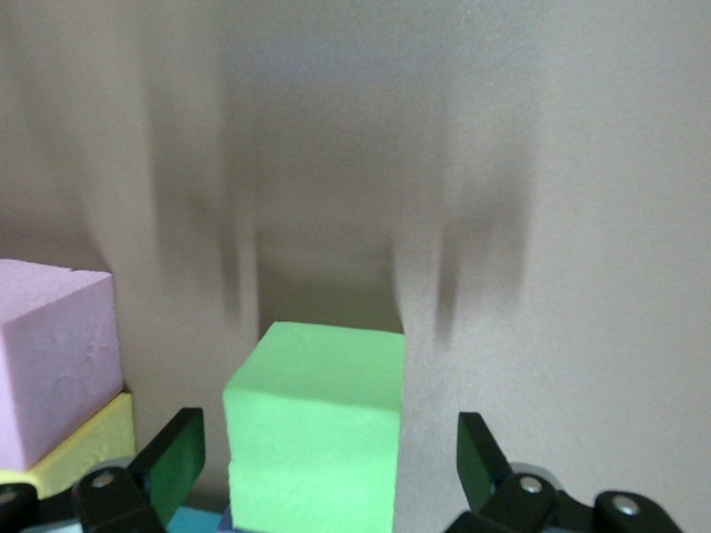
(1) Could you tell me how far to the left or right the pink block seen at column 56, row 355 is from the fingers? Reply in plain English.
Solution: That's 11.4 cm to the left.
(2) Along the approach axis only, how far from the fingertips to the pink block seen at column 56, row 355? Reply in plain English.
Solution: About 1.3 cm along the axis.
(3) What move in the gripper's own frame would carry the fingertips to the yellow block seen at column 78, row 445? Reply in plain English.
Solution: 11.3 cm to the left, 1.6 cm down and 2.1 cm forward.
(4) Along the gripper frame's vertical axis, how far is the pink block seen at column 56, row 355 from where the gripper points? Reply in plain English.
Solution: Go 2.7 cm up.
